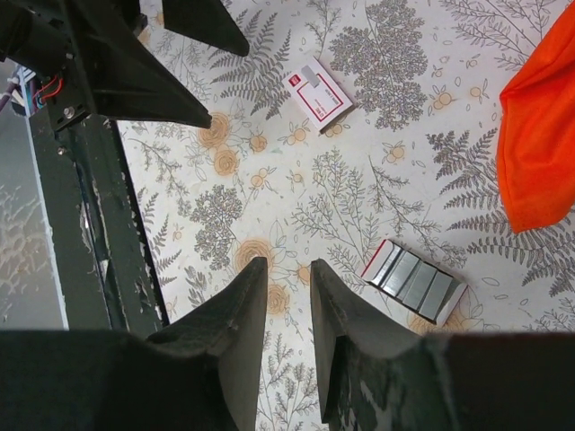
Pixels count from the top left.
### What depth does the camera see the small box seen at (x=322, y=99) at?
14.2 inches.

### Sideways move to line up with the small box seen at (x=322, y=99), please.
Right by 1.2 inches.

